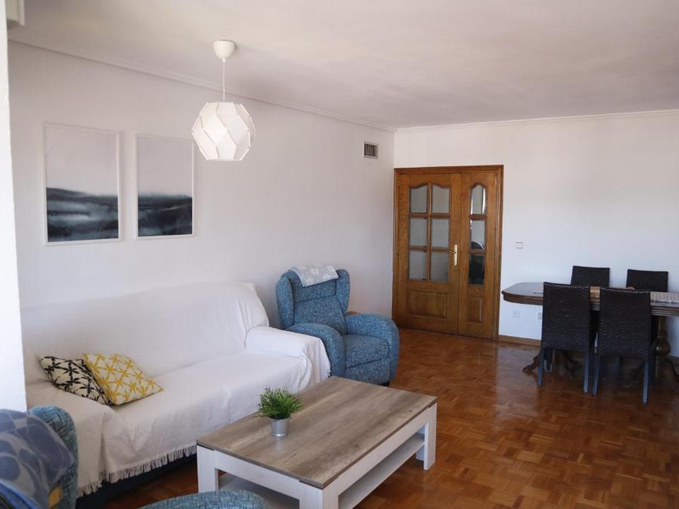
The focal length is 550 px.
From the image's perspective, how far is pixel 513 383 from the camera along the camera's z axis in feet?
15.0

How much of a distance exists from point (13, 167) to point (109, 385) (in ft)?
4.31

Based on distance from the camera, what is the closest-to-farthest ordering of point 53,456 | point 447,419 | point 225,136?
point 53,456 → point 225,136 → point 447,419

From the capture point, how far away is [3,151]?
182cm

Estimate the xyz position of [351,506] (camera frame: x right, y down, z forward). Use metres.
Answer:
(0.05, 1.11, 2.44)

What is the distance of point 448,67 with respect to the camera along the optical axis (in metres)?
3.54

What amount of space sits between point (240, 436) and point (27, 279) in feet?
5.13

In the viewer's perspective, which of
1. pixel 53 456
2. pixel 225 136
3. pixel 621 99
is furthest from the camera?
pixel 621 99

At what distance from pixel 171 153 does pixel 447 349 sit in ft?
11.0

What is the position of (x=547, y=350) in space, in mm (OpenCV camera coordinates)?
(1882, 870, 4952)

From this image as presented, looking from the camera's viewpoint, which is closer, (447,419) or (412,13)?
(412,13)

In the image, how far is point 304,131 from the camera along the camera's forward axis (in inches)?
198

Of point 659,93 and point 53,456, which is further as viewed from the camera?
point 659,93

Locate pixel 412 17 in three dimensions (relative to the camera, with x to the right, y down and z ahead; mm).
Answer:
(346, -1121, 2601)

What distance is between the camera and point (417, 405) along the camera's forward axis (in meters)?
2.97

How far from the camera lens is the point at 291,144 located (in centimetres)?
489

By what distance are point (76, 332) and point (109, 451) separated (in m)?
0.82

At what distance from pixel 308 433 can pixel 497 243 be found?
3.95m

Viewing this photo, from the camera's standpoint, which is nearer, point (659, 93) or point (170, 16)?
point (170, 16)

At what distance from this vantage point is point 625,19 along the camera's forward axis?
2577mm

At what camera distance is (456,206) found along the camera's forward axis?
20.2ft

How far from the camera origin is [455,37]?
2.90 m

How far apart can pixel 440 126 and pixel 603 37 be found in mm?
3312
